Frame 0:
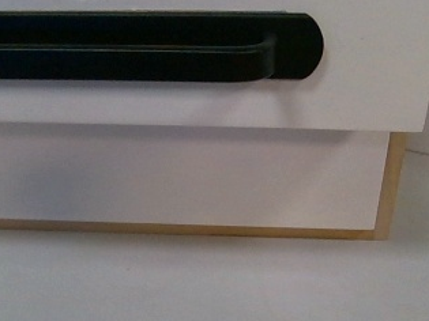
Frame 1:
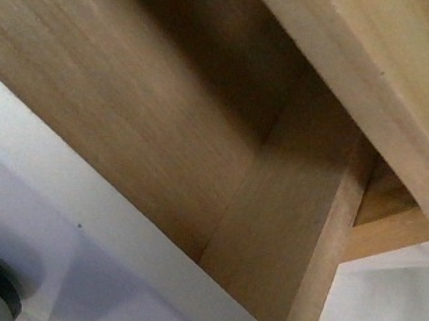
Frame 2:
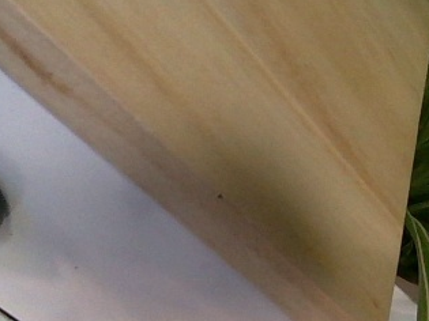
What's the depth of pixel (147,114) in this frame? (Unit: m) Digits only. 0.085
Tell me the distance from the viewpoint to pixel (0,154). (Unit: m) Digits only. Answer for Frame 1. 0.073
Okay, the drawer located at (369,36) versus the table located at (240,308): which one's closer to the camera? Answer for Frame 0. drawer
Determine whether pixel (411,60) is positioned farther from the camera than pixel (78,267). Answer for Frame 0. No.
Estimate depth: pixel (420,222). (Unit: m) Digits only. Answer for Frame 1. 0.137
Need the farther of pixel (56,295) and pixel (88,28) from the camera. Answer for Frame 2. pixel (56,295)
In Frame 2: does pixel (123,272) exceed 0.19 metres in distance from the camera No.
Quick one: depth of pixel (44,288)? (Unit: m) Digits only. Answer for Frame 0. 0.346
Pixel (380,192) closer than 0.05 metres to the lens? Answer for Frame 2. No.
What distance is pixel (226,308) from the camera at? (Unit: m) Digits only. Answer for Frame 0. 0.326
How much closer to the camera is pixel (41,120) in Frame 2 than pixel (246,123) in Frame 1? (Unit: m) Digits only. 0.132
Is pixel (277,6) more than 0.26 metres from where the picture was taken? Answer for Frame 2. No.
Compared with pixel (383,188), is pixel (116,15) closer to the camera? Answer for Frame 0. Yes.
